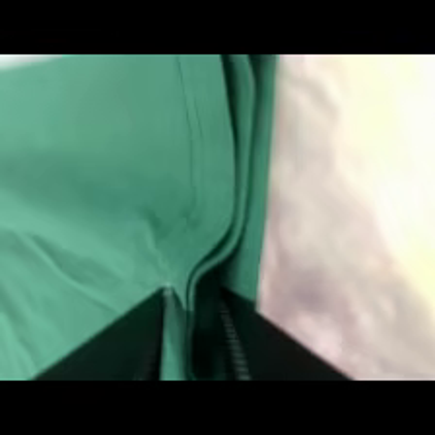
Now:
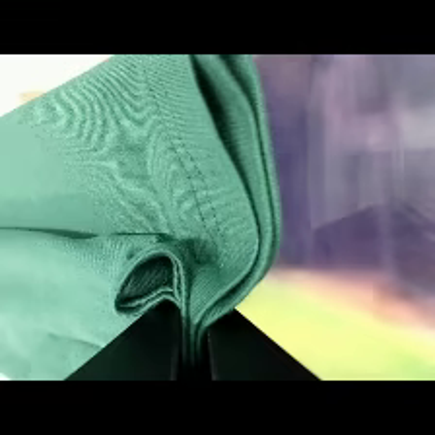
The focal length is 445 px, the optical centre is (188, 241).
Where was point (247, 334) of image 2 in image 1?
on the gripper
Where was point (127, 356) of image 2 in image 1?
on the gripper
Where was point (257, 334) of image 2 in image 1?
on the gripper
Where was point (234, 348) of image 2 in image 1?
on the gripper
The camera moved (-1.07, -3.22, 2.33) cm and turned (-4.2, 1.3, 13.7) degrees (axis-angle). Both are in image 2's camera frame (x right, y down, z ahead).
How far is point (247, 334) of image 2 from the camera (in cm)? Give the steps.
Match in image 1: it moves with the camera, so can't triangulate
Estimated depth ≈ 14.6 cm
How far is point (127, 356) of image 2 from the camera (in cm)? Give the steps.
Match in image 1: it moves with the camera, so can't triangulate
Estimated depth ≈ 13.3 cm
